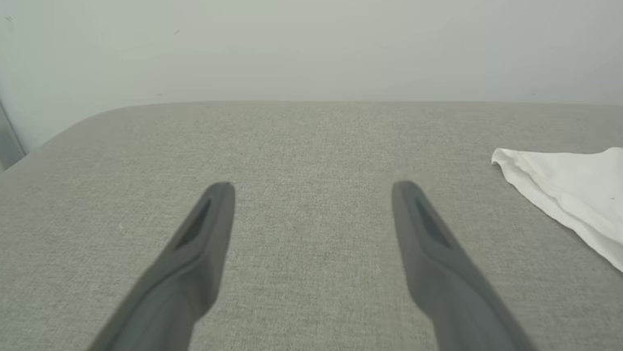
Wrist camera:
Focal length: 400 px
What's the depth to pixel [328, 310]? It's roughly 8.8in from the lens.
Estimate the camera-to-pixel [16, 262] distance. Close to 10.9in.
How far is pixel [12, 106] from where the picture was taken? About 31.0in from the camera.
